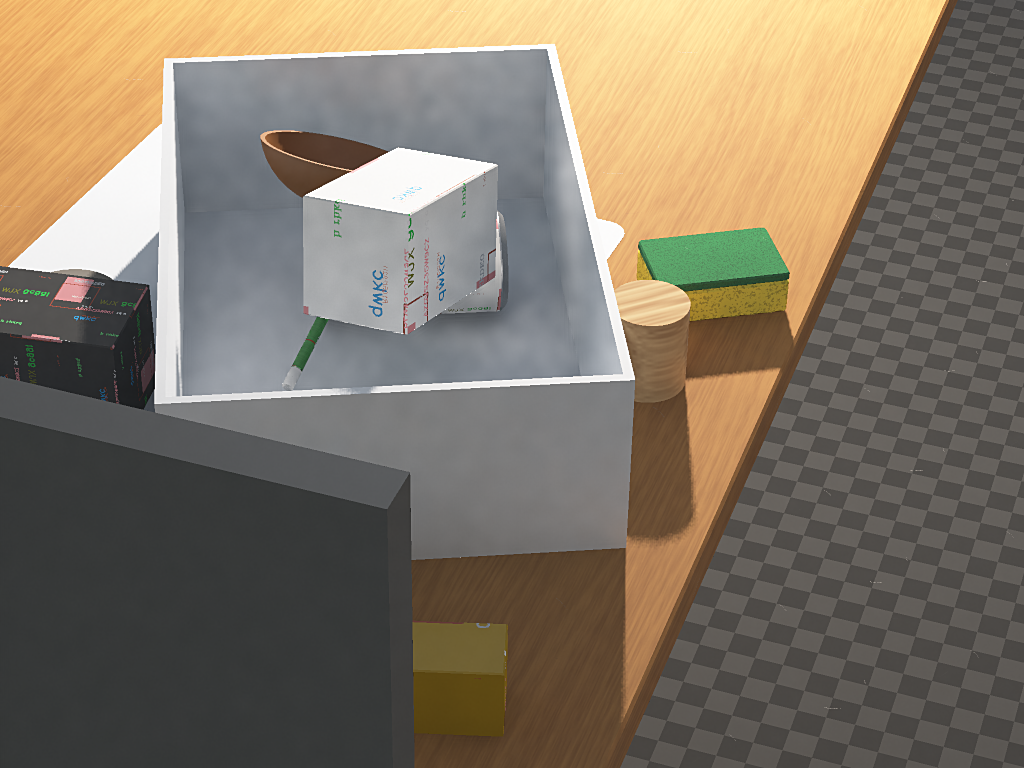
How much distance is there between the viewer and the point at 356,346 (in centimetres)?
153.7

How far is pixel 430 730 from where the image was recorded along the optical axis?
1.262m

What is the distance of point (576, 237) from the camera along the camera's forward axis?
1502 mm

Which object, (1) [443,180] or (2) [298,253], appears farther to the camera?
(2) [298,253]

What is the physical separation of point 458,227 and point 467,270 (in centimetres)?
3.4

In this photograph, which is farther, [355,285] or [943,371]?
[943,371]

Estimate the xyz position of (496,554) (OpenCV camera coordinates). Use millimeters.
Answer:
(-9, 97, 1380)

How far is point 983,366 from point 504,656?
5.032 ft

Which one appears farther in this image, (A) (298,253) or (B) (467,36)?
(B) (467,36)

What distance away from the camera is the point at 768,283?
1.564m

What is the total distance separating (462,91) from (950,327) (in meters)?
1.238

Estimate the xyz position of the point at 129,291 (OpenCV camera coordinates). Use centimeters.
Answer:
(-23.1, -5.6, 145.7)

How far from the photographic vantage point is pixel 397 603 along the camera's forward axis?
0.795 meters

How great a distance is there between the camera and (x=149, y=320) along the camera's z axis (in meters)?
1.474

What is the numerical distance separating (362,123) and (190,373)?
0.232 metres

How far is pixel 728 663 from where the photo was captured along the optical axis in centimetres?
228.8

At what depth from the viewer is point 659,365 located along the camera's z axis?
1483 millimetres
